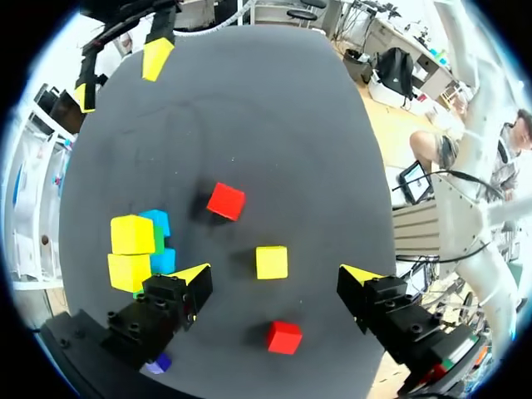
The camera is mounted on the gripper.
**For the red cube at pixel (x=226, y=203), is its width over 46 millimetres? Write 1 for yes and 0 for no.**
0

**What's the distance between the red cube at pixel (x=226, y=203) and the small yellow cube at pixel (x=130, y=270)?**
114 millimetres

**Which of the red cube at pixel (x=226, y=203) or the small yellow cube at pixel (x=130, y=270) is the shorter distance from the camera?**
the small yellow cube

